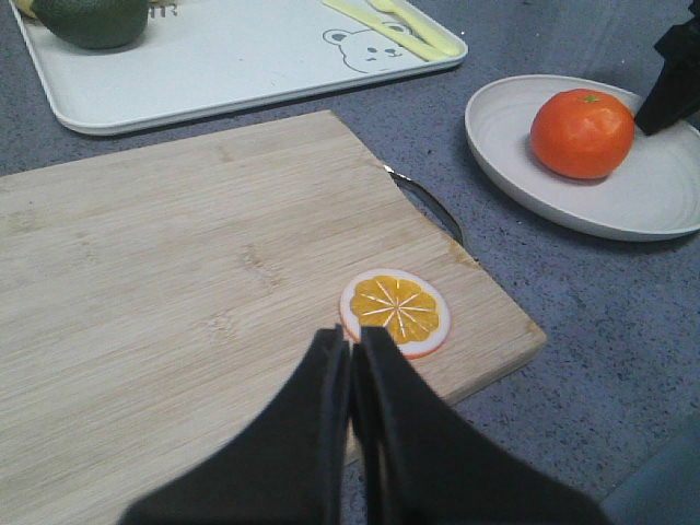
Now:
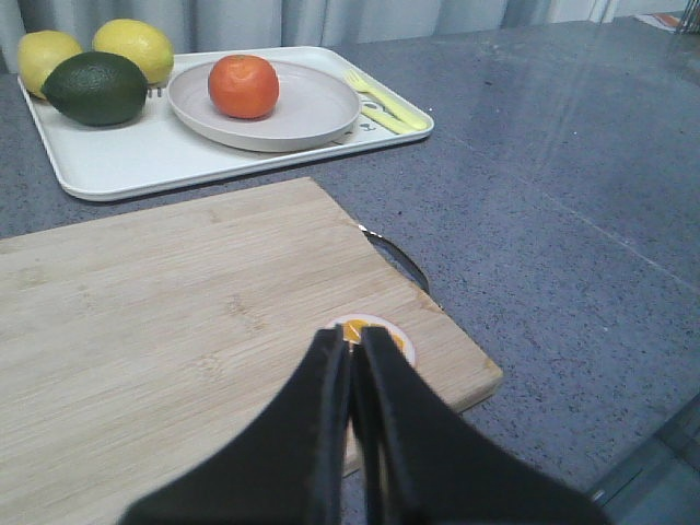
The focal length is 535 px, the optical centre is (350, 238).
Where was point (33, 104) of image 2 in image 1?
[24, 24]
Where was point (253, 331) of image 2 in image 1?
[269, 287]
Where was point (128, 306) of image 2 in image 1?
[131, 257]
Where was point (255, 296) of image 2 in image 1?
[271, 247]
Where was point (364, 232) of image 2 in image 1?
[391, 174]
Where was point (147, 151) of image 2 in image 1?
[150, 79]
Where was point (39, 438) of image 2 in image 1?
[35, 406]
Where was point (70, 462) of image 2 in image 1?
[70, 434]
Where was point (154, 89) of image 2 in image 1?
[158, 7]
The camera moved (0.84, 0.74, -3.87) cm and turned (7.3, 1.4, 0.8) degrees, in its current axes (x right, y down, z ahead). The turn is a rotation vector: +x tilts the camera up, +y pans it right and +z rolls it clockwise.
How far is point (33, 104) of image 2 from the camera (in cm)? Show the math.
Same point in image 1: (24, 24)
Lens distortion: small
Corrected for the turn = (24, 24) rotated by (-7.3, -1.4, -0.8) degrees = (17, 102)
Disparity in x = 17 - 33 = -16 px
Pixels from centre = 17 - 350 = -333 px
Depth = (focal length * move right - pixels from centre * move ahead) / disparity = (535 * 0.84 - (-333) * (-3.87)) / (-16) = (449.4 - 1288.71) / (-16) = -839.31 / (-16) = 52.5 cm
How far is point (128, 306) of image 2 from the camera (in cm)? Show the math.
Same point in image 1: (131, 257)
Lens distortion: small
Corrected for the turn = (131, 257) rotated by (-7.3, -1.4, -0.8) degrees = (113, 330)
Disparity in y = 330 - 306 = 24 px
Pixels from centre = 330 - 238 = 92 px
Depth = (focal length * move down - pixels from centre * move ahead) / disparity = (535 * 0.74 - 92 * (-3.87)) / 24 = (395.9 - (-356.04)) / 24 = 751.94 / 24 = 31.3 cm
